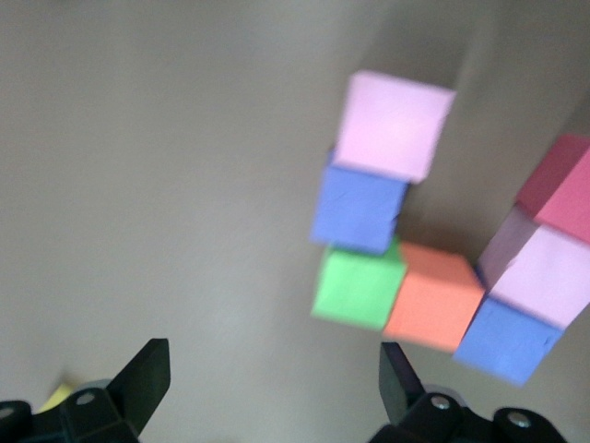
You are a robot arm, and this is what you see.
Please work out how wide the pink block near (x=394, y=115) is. Just about 6.5 cm.
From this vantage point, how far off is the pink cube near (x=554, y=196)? Approximately 24.2 cm.
